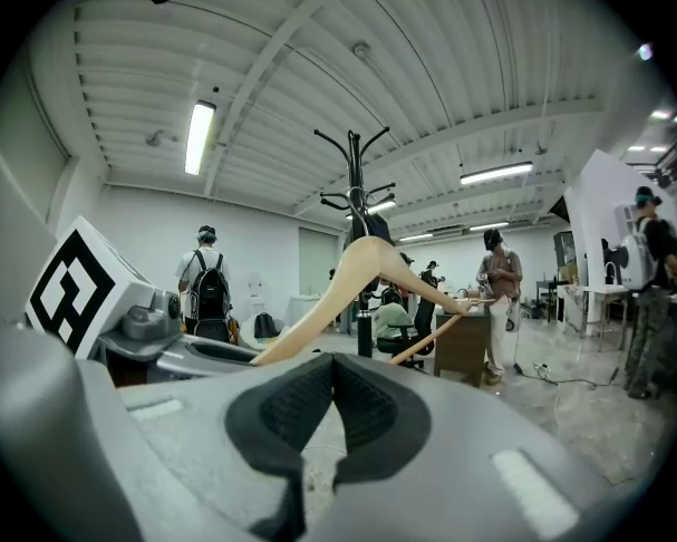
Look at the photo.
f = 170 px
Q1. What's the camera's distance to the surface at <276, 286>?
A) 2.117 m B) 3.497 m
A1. B

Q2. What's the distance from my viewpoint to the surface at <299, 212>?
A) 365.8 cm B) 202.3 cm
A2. A

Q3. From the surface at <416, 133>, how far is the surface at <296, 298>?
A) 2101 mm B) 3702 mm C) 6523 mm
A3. B

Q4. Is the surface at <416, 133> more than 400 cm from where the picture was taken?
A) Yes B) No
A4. B

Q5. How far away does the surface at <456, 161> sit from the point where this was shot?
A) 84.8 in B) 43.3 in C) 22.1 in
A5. A

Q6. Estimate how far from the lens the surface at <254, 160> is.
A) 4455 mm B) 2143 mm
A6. B

